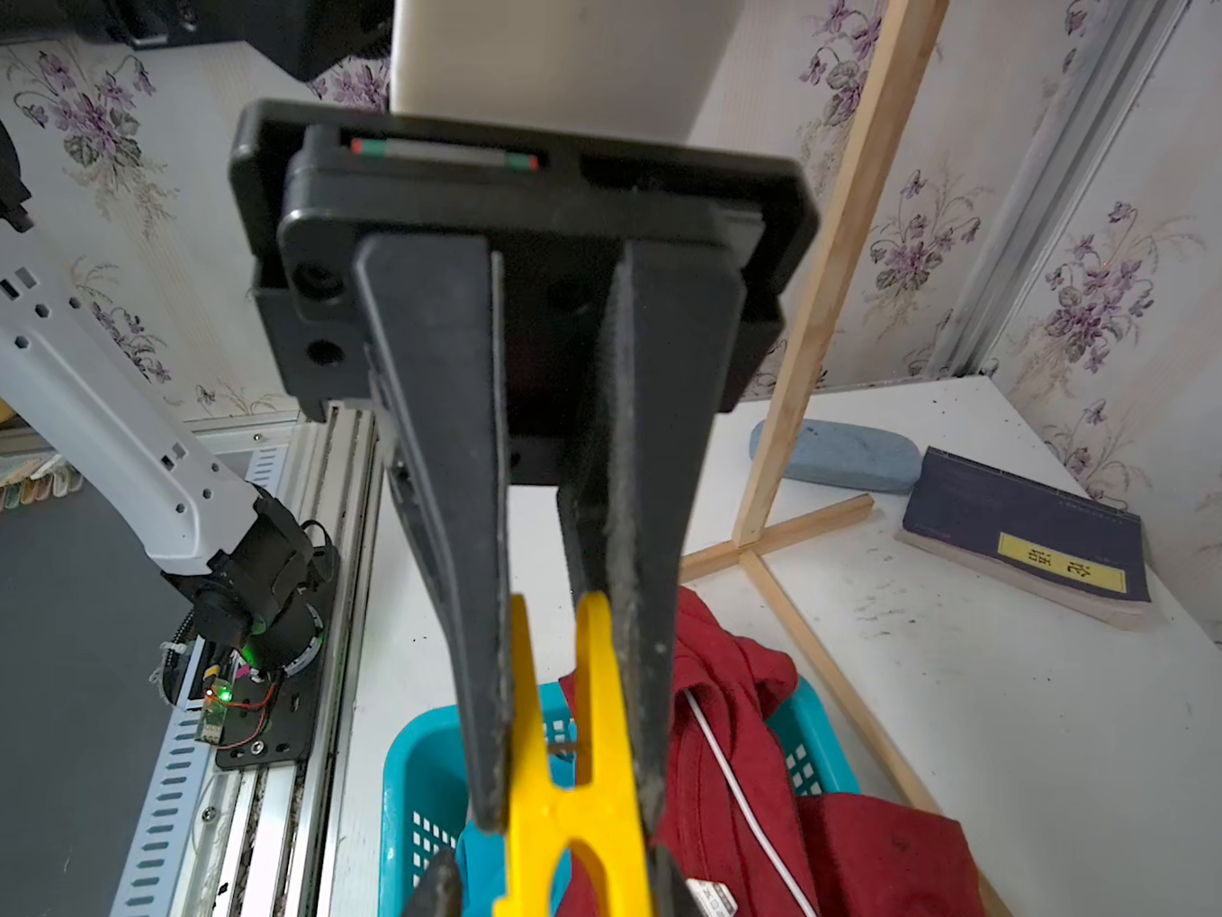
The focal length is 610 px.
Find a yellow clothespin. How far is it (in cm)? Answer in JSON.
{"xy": [570, 804], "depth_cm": 8.5}
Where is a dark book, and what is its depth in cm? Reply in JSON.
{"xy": [1028, 534], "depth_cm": 55.2}
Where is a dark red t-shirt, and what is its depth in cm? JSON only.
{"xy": [870, 888], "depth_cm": 29.6}
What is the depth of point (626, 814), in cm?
8.4
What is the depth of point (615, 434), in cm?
9.4
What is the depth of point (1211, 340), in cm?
50.2
